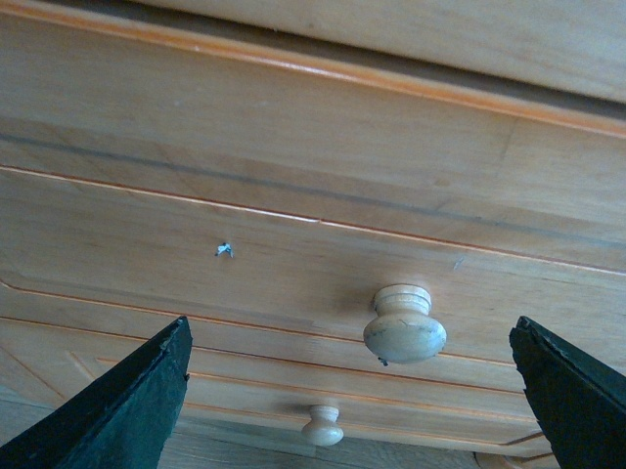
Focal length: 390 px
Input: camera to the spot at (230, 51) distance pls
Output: 2.7 inches or so.
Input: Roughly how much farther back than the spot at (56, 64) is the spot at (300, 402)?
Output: Around 6.2 inches deeper.
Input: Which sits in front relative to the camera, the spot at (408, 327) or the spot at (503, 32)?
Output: Closer: the spot at (503, 32)
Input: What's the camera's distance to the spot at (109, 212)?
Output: Somewhere near 4.1 inches.
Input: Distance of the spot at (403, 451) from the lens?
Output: 15.5 inches or so.
